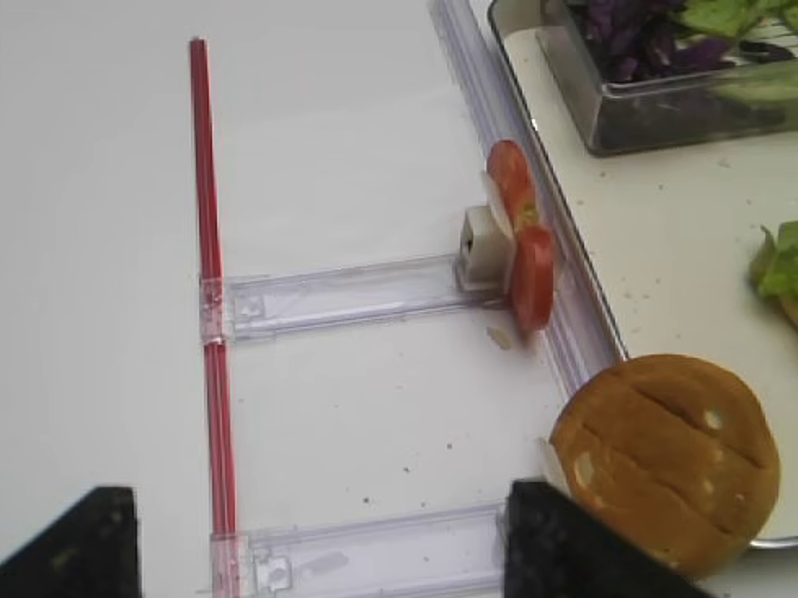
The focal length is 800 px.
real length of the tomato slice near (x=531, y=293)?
Approximately 4.7 cm.
